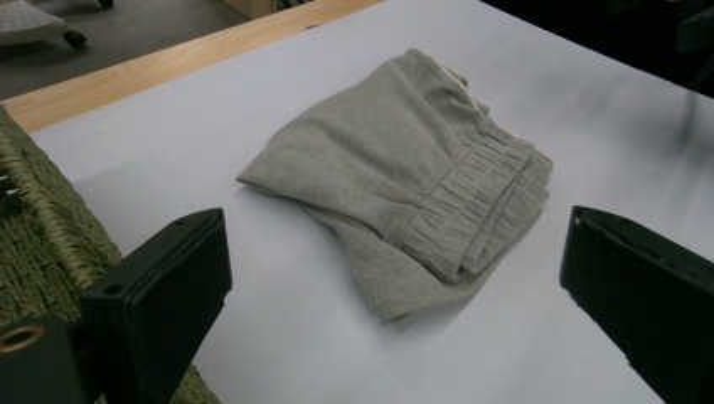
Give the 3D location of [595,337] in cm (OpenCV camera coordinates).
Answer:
(16.0, 9.1, 24.4)

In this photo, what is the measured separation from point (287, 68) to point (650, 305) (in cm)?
40.8

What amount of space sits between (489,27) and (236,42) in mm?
353

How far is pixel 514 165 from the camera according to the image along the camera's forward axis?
294 millimetres

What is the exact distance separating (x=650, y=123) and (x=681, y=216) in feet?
0.461

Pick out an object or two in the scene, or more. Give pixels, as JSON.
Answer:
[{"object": "woven green wicker basket", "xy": [39, 228]}]

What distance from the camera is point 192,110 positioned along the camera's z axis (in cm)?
35.2

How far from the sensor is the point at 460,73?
0.442 m

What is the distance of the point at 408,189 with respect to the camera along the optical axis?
0.277m

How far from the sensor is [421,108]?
1.114 ft

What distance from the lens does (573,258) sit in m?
0.088

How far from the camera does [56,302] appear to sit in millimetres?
216

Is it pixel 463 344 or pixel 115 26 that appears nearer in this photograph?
pixel 463 344

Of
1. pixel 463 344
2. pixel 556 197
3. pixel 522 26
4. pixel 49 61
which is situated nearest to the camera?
pixel 463 344

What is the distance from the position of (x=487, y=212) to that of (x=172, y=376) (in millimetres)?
235

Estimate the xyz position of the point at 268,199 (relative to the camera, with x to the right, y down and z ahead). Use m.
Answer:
(-0.071, -0.002, 0.293)

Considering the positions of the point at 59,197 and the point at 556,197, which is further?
the point at 556,197

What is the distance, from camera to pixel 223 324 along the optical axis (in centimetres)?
22.8
